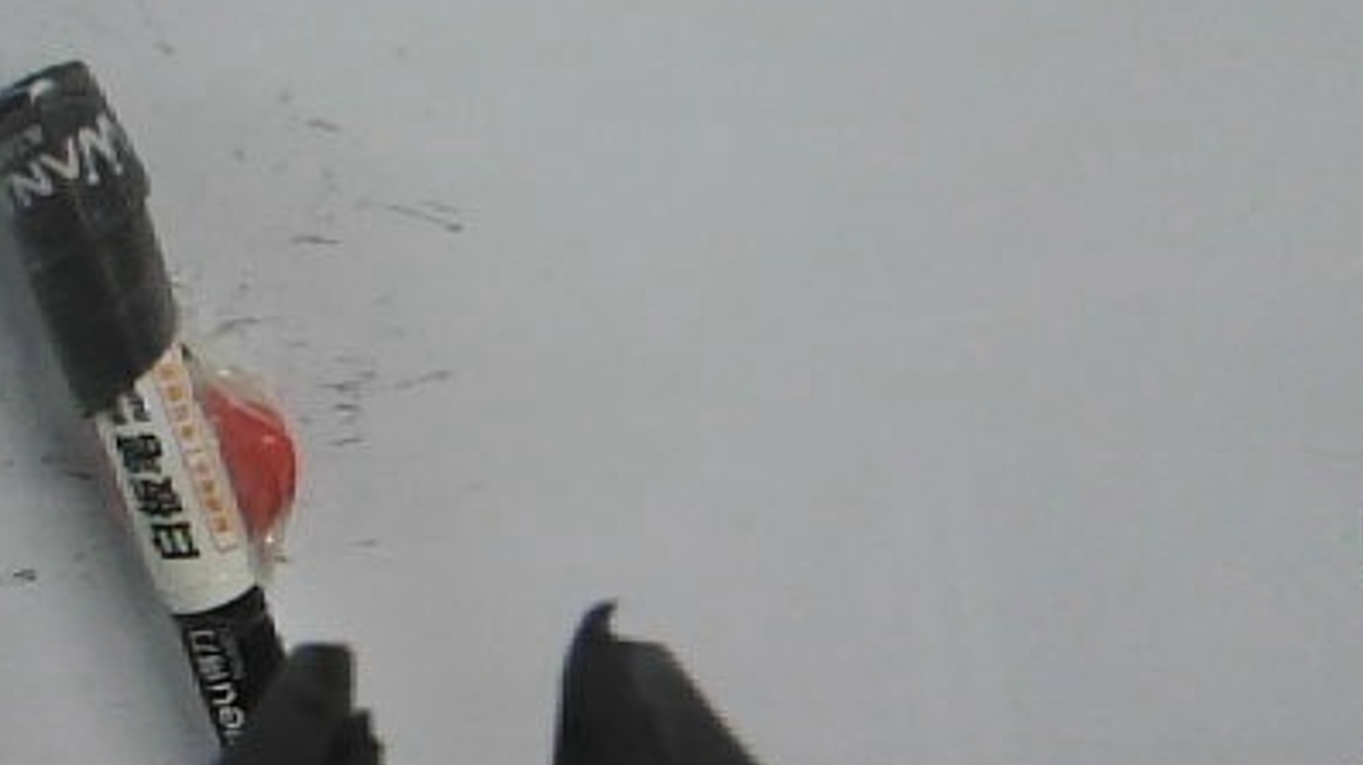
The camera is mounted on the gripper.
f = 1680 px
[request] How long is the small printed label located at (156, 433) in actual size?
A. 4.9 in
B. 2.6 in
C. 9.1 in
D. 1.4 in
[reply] D.
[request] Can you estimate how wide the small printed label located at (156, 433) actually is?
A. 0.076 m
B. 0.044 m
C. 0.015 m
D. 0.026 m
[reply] C.
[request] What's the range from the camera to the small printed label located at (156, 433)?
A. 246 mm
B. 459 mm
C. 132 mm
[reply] A.
